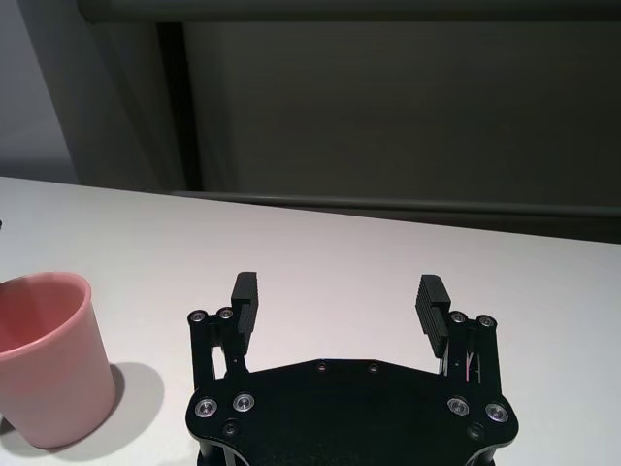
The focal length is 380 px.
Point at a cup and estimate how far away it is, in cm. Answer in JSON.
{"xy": [44, 358], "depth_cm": 18.7}
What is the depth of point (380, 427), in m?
0.098
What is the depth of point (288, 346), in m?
0.289
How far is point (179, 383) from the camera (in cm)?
26.0
